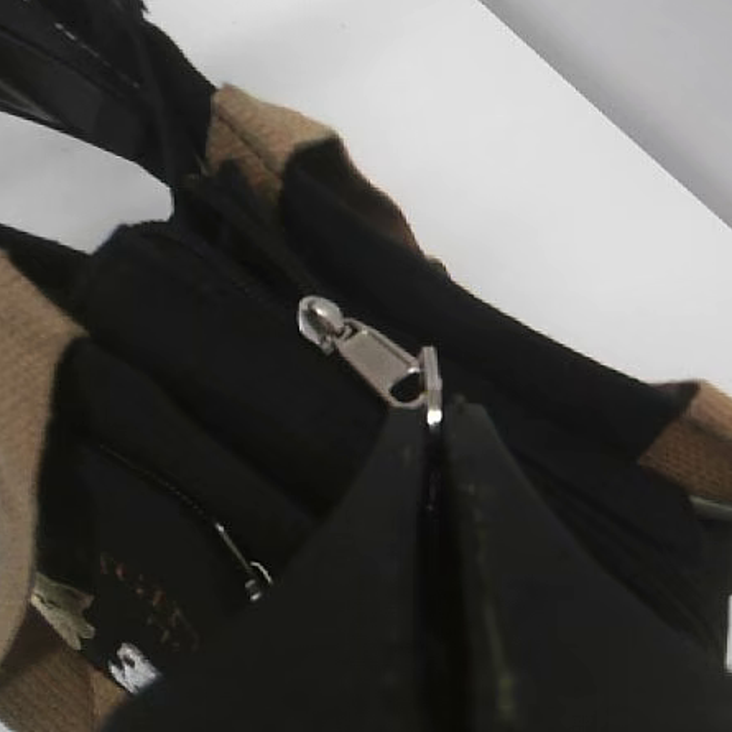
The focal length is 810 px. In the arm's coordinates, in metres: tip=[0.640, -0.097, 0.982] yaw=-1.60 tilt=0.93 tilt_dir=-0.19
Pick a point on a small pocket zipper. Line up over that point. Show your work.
Small pocket zipper: at (237, 560)
Where the gripper would land: (314, 631)
Gap right in the image ≈ -0.028 m
Gap up in the image ≈ -0.002 m
Image right, in the arm's axes = (cos(yaw), sin(yaw)) = (cos(-1.60), sin(-1.60)) = (-0.029, -1.000)
Image up, in the arm's axes = (-sin(yaw), cos(yaw)) = (1.000, -0.029)
Move = gap right · image right + gap up · image up = -0.028 · (-0.029, -1.000) + (-0.002) · (1.000, -0.029) = (-0.001, 0.028) m
Goal = tip + move = (0.640, -0.097) + (-0.001, 0.028) = (0.639, -0.069) m
Distance to move = √((-0.001)² + 0.028²) = 0.028 m
Lined up already (within 0.02 m)? 0.028 ≥ 0.02, so no
